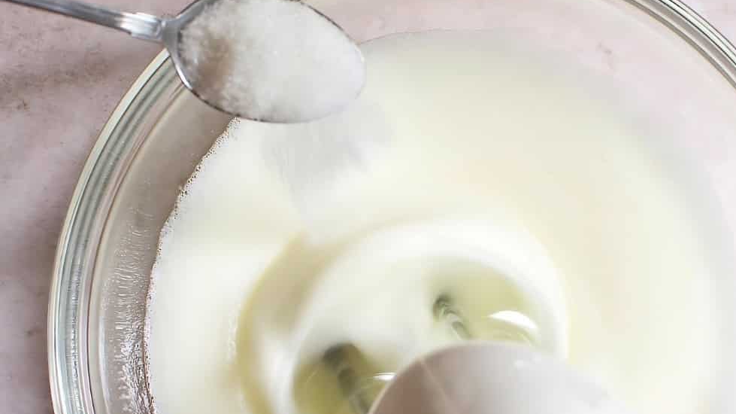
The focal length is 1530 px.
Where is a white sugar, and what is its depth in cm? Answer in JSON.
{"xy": [271, 59], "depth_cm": 43.3}
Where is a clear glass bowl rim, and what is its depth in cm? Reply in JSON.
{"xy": [126, 141], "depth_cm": 46.7}
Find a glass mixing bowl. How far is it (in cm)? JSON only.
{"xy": [651, 87], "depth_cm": 48.5}
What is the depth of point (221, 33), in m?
0.437
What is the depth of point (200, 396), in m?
0.478
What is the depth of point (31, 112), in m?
0.499
